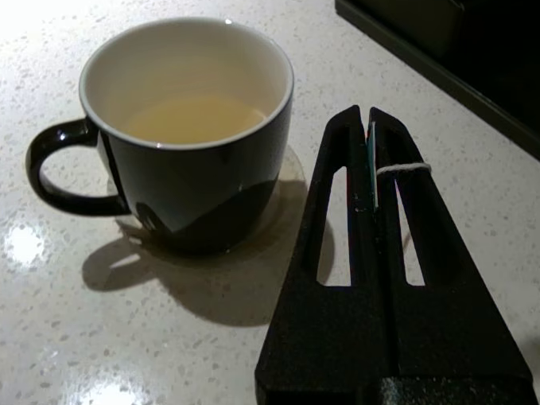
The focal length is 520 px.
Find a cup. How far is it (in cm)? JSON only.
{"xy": [180, 64], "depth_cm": 26.0}
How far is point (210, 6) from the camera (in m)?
0.440
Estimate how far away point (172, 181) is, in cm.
21.3
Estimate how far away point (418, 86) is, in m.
0.392
